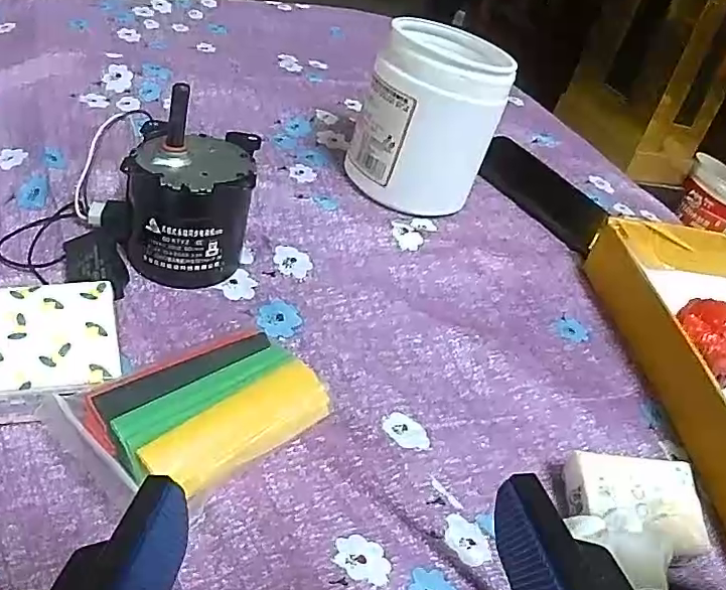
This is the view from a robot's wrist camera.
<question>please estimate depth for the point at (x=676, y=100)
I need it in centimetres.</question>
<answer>202.6 cm</answer>
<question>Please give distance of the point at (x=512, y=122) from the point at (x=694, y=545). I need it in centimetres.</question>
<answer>44.1 cm</answer>
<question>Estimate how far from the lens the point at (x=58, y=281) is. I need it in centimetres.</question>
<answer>25.8 cm</answer>
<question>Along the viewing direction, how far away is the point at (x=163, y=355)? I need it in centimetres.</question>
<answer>24.4 cm</answer>
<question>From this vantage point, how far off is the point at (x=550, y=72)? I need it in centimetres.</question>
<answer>276.2 cm</answer>
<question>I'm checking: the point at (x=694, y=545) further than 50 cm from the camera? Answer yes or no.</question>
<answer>no</answer>
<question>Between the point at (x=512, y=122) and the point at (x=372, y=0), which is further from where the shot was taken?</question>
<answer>the point at (x=372, y=0)</answer>
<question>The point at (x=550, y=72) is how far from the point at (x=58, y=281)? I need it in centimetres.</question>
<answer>290.9 cm</answer>
